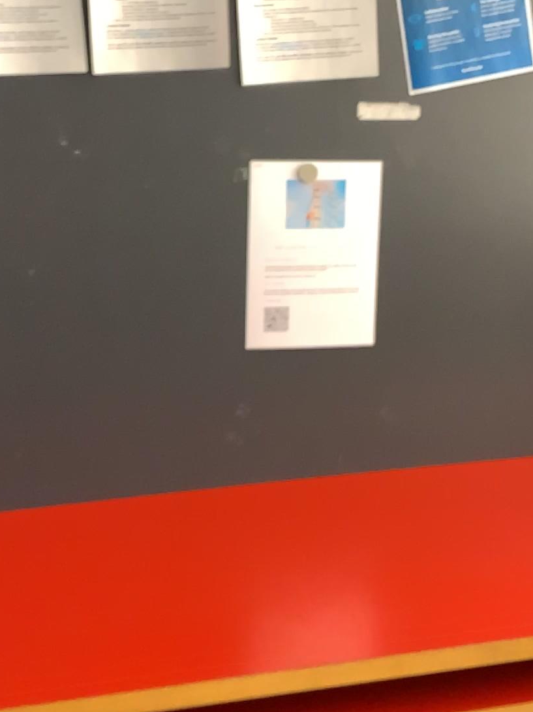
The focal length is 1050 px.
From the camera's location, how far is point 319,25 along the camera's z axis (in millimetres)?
1538

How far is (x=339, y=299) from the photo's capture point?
5.47ft

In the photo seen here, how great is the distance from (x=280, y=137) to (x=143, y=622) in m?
0.73

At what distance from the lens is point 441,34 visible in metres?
1.59

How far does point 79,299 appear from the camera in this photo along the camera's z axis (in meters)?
1.59

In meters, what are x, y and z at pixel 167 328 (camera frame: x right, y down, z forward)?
(-0.15, -0.04, 1.63)

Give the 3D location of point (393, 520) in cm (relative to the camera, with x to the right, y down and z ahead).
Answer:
(19, 24, 160)

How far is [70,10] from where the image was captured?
1464mm

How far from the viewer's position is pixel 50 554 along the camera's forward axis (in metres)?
1.52

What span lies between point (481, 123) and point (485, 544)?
25.4 inches

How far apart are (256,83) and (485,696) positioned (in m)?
0.90

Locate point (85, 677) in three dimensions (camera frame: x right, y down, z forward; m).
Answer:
(-0.21, 0.37, 1.25)

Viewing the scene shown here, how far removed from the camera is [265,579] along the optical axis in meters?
1.44

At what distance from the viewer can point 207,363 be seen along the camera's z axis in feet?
5.43

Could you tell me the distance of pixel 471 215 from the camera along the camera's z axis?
1685 mm
